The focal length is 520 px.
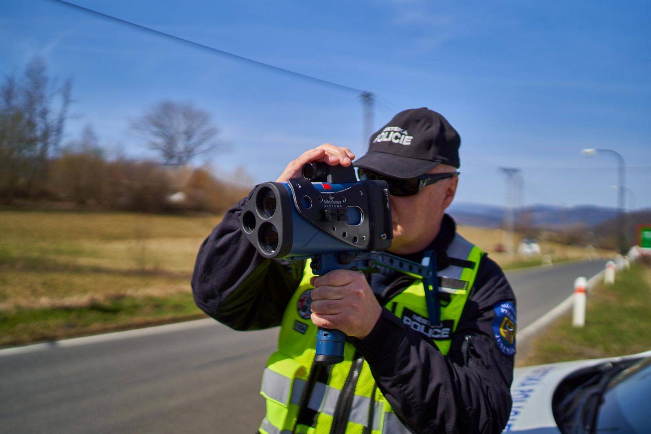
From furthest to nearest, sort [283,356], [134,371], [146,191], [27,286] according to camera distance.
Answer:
[146,191]
[27,286]
[134,371]
[283,356]

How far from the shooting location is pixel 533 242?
56.7m

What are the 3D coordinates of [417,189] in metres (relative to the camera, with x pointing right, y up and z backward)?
(0.31, 0.09, -1.77)

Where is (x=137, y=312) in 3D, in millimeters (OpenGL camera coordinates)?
(-3040, -1535, -8406)

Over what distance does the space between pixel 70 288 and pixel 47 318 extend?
2.35 metres

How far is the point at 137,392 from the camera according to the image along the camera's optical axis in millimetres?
4754

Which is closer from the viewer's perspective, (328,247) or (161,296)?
(328,247)

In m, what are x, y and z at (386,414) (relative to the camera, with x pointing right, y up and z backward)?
(0.18, -0.57, -1.51)

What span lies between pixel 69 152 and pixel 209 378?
9.84 m

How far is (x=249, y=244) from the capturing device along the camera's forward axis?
1.64m

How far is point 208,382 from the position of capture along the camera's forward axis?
5230 mm

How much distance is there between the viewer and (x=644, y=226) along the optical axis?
41.2 feet

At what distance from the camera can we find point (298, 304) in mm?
1775

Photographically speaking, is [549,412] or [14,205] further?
[14,205]

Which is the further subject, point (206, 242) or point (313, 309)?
point (206, 242)

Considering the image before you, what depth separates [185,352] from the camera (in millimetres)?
6250

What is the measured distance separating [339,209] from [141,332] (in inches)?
261

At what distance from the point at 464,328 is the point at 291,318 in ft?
1.87

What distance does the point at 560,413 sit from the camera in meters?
2.53

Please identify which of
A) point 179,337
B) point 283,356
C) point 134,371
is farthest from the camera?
point 179,337

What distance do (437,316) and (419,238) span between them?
300 millimetres

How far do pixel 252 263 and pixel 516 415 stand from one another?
1526 millimetres

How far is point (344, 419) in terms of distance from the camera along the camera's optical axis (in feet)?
4.98
